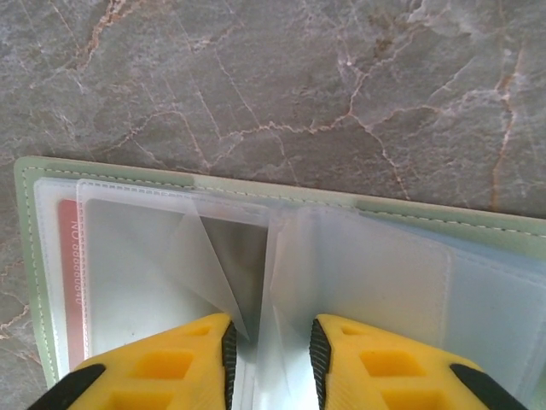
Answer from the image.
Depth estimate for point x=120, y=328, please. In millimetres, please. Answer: Approximately 109 mm.
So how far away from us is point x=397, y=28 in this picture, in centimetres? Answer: That's 7.2 cm.
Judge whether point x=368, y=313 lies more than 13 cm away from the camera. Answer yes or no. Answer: no
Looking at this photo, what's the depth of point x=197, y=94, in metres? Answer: 0.086 m, roughly.
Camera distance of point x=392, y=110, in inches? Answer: About 3.0 in.
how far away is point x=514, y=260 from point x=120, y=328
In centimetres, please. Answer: That's roughly 11.4 cm.
